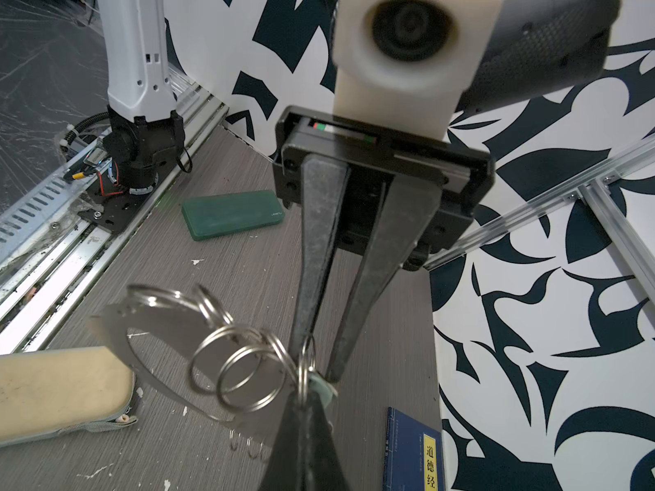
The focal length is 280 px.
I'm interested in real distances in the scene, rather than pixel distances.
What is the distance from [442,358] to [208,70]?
0.875m

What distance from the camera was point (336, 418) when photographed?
1.570 ft

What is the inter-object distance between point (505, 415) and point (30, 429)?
2.419 feet

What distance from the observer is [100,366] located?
28.4 centimetres

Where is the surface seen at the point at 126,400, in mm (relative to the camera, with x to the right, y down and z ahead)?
(-229, 165, 290)

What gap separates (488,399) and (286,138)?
2.285 ft

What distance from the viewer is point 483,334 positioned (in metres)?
0.691

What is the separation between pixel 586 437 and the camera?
18.95 inches

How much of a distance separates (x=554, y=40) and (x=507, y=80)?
0.021 metres

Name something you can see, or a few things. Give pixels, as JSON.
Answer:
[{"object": "key", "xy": [321, 389]}]

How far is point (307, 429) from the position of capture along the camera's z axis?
76 millimetres

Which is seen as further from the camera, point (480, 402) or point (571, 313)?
point (480, 402)

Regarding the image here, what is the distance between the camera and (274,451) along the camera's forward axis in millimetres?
68

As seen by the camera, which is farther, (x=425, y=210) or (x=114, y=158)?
(x=114, y=158)

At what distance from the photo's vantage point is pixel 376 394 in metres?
0.554

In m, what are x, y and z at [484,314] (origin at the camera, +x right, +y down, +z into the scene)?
(0.380, 0.161, 0.713)

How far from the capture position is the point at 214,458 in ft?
1.142

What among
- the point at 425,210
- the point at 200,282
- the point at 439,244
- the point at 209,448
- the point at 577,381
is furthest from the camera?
the point at 577,381
